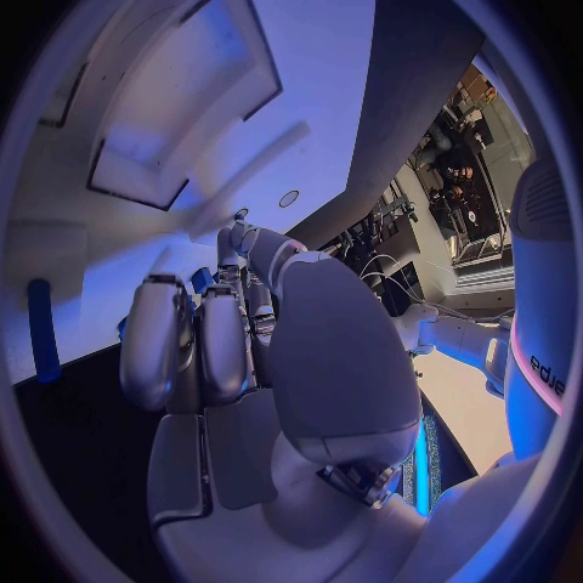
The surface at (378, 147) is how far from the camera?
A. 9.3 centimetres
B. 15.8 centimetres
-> B
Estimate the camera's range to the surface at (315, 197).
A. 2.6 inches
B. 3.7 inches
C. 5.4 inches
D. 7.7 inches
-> D
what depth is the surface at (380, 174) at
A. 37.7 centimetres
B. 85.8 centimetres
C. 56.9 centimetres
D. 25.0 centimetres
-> D
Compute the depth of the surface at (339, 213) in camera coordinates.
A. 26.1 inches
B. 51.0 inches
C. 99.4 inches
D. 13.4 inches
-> D
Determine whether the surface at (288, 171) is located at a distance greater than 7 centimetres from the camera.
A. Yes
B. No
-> A
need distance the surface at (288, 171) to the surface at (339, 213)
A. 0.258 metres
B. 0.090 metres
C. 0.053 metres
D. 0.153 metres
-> A
